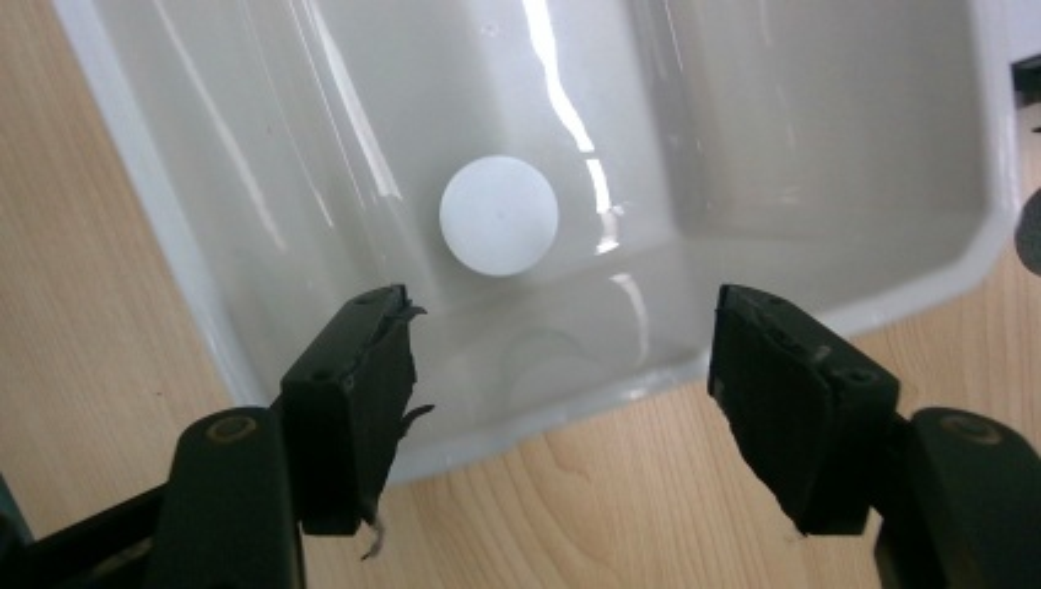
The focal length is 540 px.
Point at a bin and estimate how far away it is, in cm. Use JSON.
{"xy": [197, 273], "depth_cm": 10.7}
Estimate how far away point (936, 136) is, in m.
0.14
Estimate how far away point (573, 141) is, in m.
0.23
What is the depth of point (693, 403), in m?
0.26
